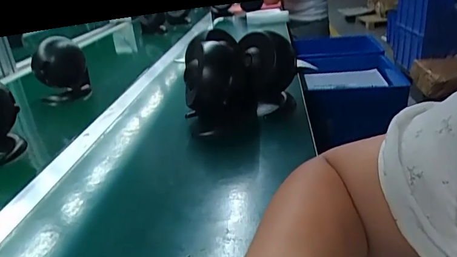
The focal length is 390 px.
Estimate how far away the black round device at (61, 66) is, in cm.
88.4
